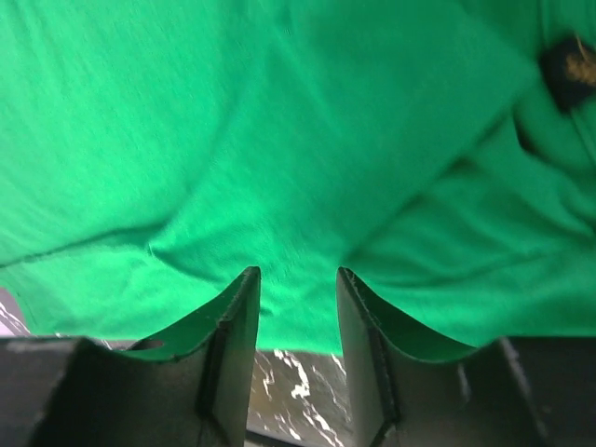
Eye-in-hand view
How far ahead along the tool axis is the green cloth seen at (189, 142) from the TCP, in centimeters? Something like 5.7 centimeters.
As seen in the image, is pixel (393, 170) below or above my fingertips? In the image, pixel (393, 170) is above the fingertips.
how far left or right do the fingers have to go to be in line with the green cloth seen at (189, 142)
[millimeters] Roughly 50 millimeters to the left for the green cloth seen at (189, 142).
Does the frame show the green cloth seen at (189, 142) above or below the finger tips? In the frame, the green cloth seen at (189, 142) is above the finger tips.
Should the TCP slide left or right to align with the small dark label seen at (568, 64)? My answer: right.
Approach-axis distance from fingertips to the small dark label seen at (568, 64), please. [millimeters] 6 millimeters more.
